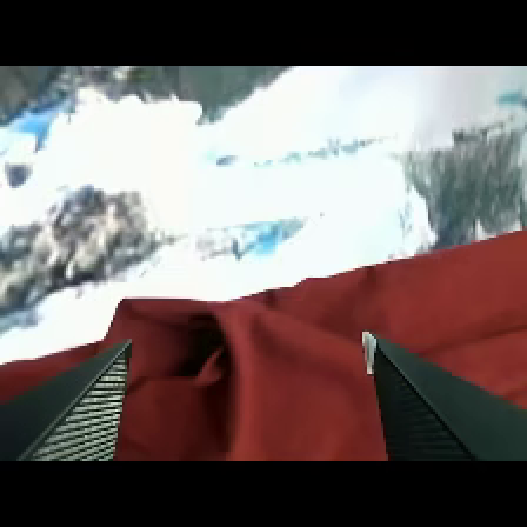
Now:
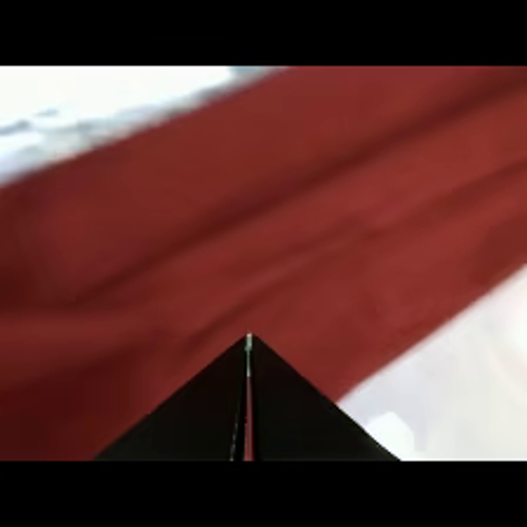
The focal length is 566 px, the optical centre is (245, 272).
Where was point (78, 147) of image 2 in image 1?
[396, 255]
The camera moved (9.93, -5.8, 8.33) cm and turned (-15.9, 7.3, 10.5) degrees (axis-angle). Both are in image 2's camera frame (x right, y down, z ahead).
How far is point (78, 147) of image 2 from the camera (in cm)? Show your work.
In image 1: (396, 255)
Lens distortion: small
Without the rotation = (396, 255) rotated by (15.9, -7.3, -10.5) degrees = (306, 73)
Shift in x = 306 - 78 = 228 px
Pixels from centre = 306 - 245 = 61 px
Depth = (focal length · move right - pixels from centre · move ahead) / shift = (566 · 9.93 - 61 · 8.33) / 228 = (5620.38 - 508.13) / 228 = 5112.25 / 228 = 22.4 cm
